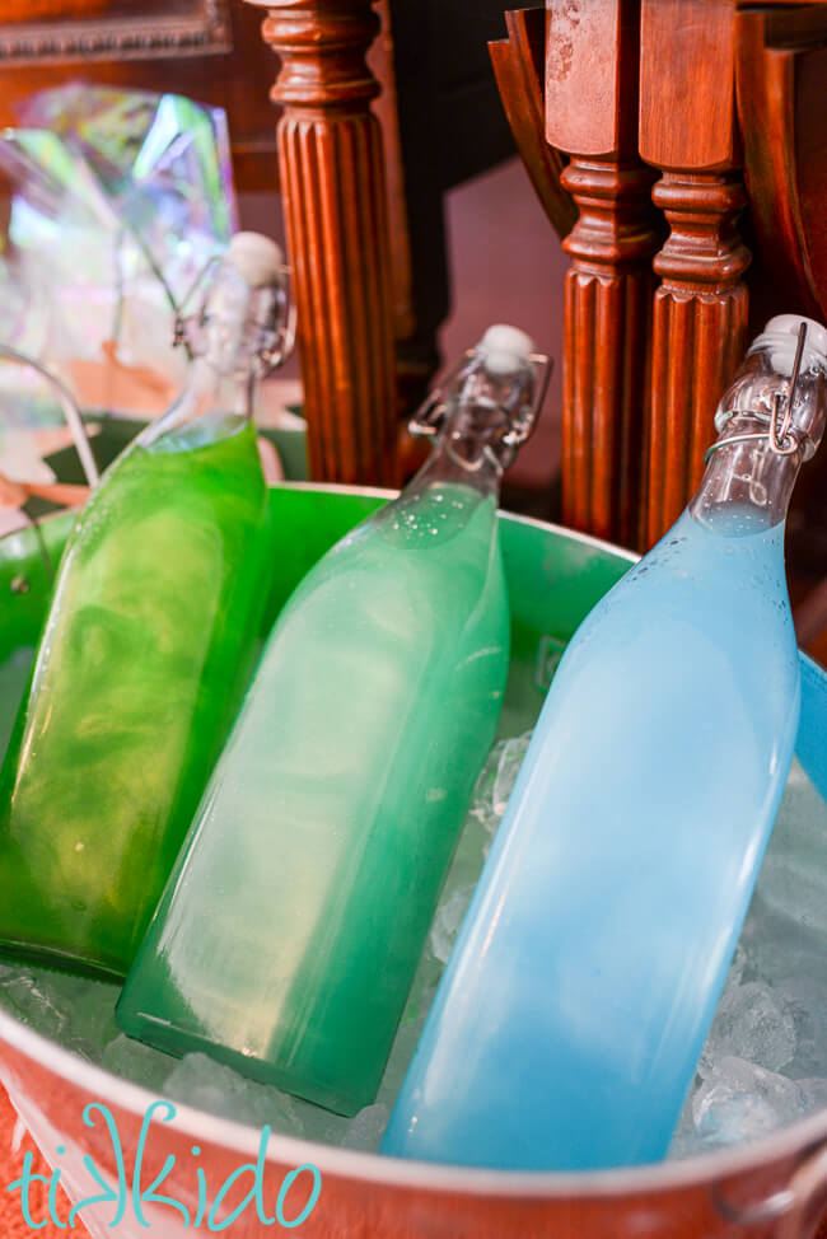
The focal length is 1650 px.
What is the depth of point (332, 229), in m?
0.773
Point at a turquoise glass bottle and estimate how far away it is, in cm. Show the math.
Pixel: (346, 779)
Endpoints: (238, 1065), (512, 333)
Size in pixels = √((512 − 238)² + (1065 − 333)²) = 782 px
True size ≈ 27.7 cm
Depth = focal length × true size / size in pixels = 1650 × 27.7 / 782 = 58.4 cm
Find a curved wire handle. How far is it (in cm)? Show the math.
Pixel: (778, 422)
Endpoints: (706, 463), (806, 323)
Size in pixels = √((806 − 706)² + (463 − 323)²) = 172 px
True size ≈ 6.4 cm
Depth = focal length × true size / size in pixels = 1650 × 6.4 / 172 = 61.4 cm
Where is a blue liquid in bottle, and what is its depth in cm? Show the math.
Pixel: (617, 870)
Endpoints: (505, 1165), (750, 509)
Size in pixels = √((750 − 505)² + (1165 − 509)²) = 700 px
True size ≈ 22.1 cm
Depth = focal length × true size / size in pixels = 1650 × 22.1 / 700 = 52.1 cm
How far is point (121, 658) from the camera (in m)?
0.646
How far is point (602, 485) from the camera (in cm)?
72.6
